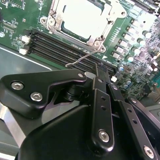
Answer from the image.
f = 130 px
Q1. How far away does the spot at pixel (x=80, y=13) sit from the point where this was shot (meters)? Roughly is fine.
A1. Approximately 0.17 meters.

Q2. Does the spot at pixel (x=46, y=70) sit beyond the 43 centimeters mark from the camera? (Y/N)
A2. N.

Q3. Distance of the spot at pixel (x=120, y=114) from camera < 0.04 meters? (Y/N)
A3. N.

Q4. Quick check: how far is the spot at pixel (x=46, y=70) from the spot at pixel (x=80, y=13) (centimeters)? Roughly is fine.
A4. Approximately 10 centimeters.

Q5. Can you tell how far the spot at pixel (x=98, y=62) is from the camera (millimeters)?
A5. Approximately 210 millimeters.

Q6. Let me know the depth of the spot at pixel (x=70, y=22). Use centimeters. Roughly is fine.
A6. Approximately 18 centimeters.

